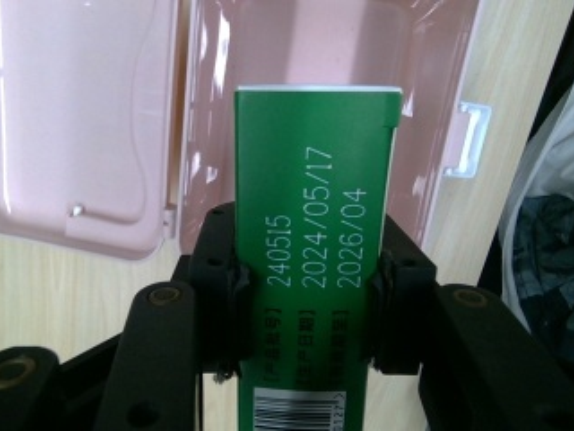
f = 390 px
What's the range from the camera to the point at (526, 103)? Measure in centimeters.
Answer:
35 centimeters
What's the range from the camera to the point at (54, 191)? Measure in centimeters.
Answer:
28 centimeters
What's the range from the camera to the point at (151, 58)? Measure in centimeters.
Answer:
25 centimeters
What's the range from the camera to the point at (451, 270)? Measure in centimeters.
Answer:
39 centimeters
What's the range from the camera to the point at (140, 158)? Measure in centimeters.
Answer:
26 centimeters
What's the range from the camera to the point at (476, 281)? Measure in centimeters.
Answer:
39 centimeters
